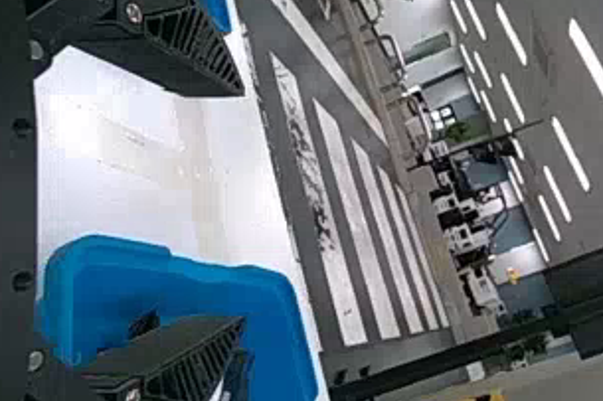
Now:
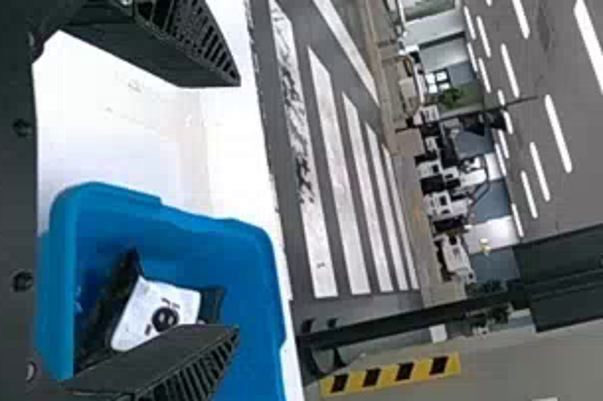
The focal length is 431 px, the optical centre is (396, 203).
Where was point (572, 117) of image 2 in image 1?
[582, 135]
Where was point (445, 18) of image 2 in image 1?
[443, 57]
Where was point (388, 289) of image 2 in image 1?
[418, 330]
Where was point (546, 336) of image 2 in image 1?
[592, 362]
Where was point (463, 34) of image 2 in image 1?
[462, 69]
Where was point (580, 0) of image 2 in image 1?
[573, 23]
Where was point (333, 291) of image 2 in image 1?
[362, 338]
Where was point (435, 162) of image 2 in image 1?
[451, 196]
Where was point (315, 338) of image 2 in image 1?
[349, 389]
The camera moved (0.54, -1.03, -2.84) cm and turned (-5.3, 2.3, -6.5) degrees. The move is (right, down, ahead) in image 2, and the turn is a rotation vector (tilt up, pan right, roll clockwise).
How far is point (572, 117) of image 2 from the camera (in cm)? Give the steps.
Same point in image 1: (582, 135)
Lens distortion: small
With the camera's turn undone = (582, 135) rotated by (5.3, -2.3, 6.5) degrees = (573, 116)
Disparity in x = 573 - 572 = 1 px, too small to triangulate
Depth by eye ≈ 572.4 cm
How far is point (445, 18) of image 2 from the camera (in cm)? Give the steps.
Same point in image 1: (443, 57)
Lens distortion: small
With the camera's turn undone = (443, 57) rotated by (5.3, -2.3, 6.5) degrees = (446, 17)
Disparity in x = 446 - 445 = 1 px, too small to triangulate
Depth by eye ≈ 747.3 cm
